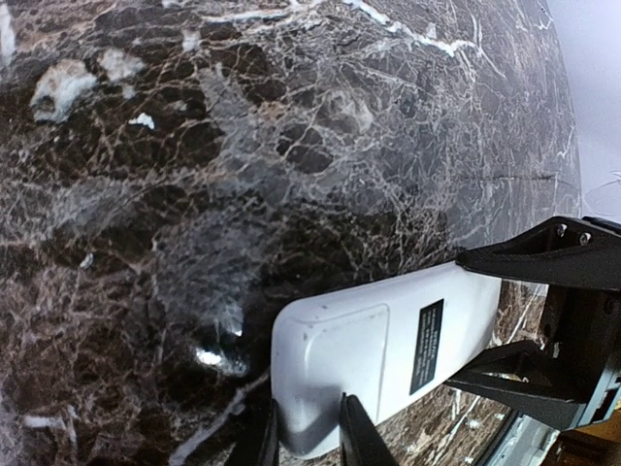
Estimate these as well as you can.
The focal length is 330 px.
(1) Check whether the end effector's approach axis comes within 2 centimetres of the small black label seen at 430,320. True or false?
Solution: False
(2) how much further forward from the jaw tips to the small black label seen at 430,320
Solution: Approximately 34 millimetres.
